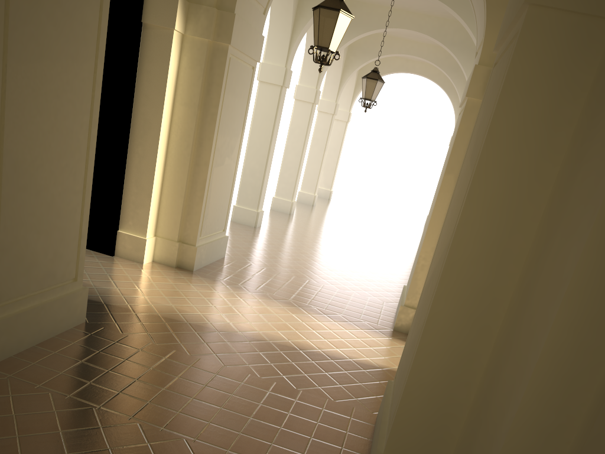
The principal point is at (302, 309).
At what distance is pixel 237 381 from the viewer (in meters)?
5.49

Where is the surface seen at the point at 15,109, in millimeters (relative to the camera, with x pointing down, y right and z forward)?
(-1629, -2332, 4206)

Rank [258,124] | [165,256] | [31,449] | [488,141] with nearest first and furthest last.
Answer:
1. [488,141]
2. [31,449]
3. [165,256]
4. [258,124]

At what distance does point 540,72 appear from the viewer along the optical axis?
3.10m

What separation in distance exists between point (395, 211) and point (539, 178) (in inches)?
946

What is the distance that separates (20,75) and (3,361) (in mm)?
2505

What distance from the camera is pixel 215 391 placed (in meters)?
5.20

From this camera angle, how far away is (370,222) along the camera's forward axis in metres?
20.2

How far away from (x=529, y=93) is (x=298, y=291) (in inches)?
246

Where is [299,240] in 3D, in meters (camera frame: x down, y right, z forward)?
(-1.79, -0.08, 13.48)

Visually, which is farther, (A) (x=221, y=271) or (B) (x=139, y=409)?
(A) (x=221, y=271)

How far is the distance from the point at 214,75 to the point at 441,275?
598 centimetres

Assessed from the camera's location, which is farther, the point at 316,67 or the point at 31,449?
the point at 316,67

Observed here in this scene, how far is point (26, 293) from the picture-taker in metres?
4.96

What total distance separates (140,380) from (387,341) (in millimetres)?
3919

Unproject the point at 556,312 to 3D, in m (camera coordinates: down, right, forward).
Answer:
(0.01, 1.23, 2.51)

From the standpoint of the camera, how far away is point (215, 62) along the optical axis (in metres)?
7.88

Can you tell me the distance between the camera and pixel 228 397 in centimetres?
513

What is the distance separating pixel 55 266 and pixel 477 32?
7158 mm

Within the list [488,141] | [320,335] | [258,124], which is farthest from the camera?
[258,124]

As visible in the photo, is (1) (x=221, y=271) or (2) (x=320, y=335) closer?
(2) (x=320, y=335)

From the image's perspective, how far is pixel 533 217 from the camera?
3324 millimetres

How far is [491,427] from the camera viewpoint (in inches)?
120
